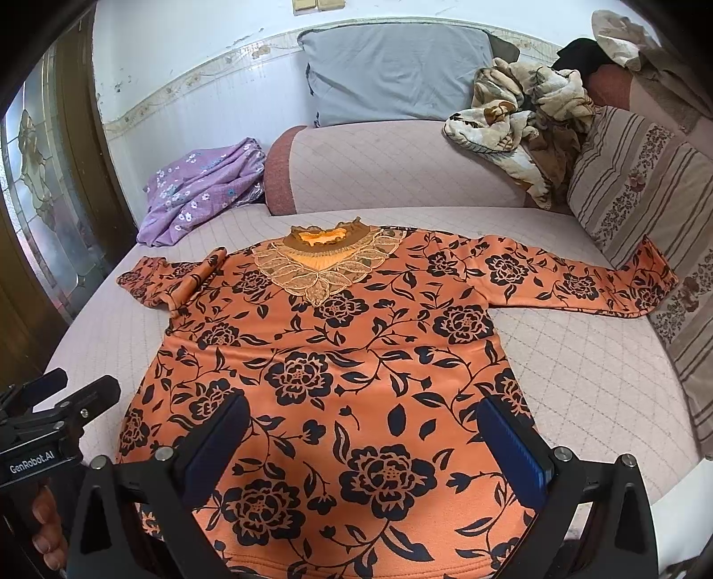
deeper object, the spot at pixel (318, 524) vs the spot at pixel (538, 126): the spot at pixel (538, 126)
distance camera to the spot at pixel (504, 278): 0.383 meters
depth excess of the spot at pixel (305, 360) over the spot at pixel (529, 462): 0.239 meters
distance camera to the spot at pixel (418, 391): 0.257 meters
